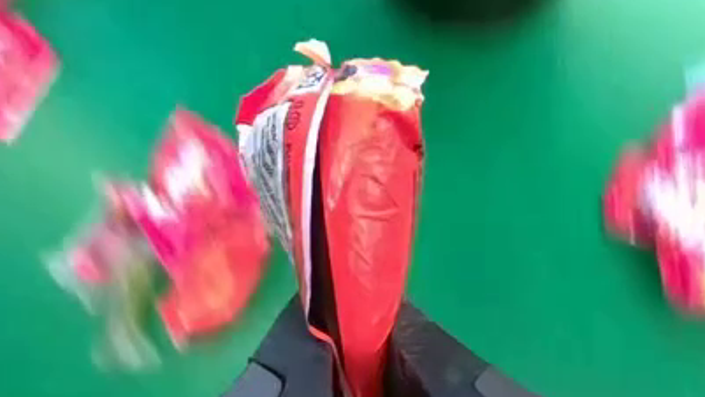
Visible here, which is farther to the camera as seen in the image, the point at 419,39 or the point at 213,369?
the point at 419,39

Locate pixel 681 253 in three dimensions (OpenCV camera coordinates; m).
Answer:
(0.153, 0.026, 0.276)

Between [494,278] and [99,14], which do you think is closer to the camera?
[494,278]

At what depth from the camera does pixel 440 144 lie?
32.2 centimetres

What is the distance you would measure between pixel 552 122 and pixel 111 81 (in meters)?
0.27

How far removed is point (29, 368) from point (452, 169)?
257 mm

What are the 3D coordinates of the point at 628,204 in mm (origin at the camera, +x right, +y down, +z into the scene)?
(137, 3, 294)

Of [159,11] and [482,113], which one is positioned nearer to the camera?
[482,113]

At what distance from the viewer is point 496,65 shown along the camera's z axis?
1.103 ft

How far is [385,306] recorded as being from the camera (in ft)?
0.28

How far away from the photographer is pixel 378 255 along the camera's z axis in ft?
0.28

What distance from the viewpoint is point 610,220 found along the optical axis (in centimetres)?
29.3

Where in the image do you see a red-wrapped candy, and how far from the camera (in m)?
(348, 215), 0.084 m

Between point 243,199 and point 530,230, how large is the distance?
151 millimetres

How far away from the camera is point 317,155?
0.08 m

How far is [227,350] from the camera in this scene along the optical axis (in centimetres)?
29.2

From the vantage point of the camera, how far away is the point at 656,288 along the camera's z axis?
27.9 centimetres

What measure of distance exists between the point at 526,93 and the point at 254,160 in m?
0.26
